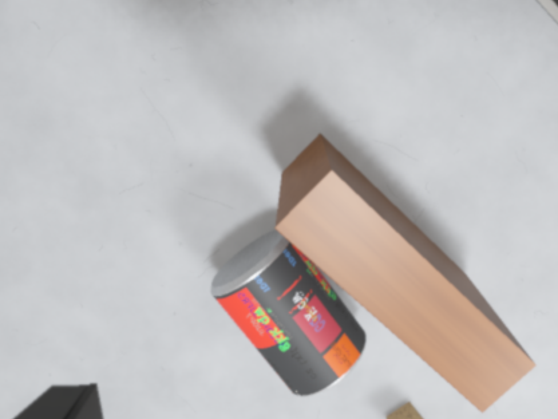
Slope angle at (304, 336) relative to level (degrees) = 12°
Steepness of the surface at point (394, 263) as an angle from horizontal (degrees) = 0°
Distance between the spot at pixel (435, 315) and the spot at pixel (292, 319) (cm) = 11.4 centimeters
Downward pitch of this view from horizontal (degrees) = 74°
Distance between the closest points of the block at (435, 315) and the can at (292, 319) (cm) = 2.2 centimeters
